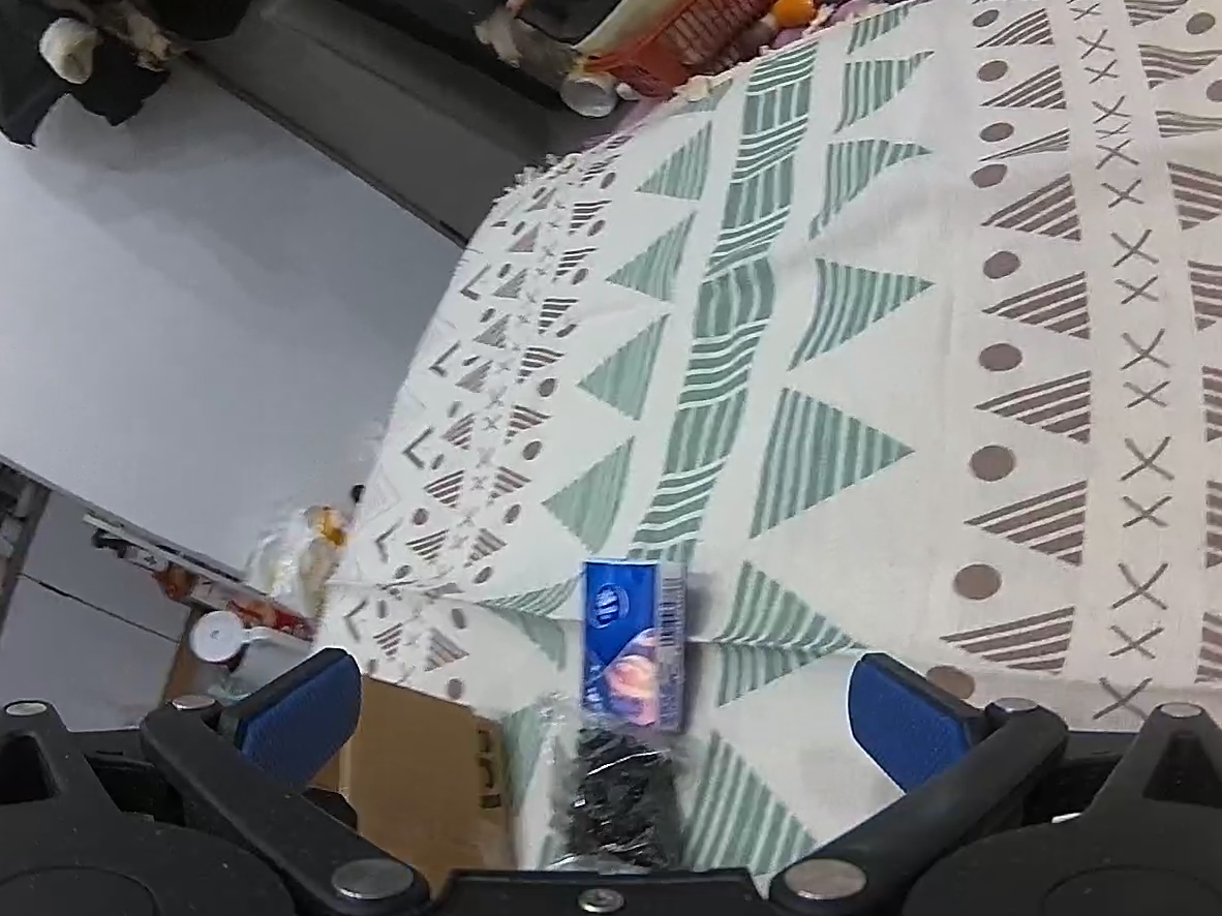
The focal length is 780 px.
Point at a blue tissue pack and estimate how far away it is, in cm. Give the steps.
Position in the image: (633, 599)
Edge pixels: (633, 561), (633, 724)
Apparent span = 724 - 561 = 163 px
Real span ~ 6.9 cm
Distance from the camera = focal length * real span / apparent span = 780 * 6.9 / 163 = 33.0 cm
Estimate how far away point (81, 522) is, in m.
2.18
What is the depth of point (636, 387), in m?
0.46
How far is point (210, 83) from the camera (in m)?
1.39
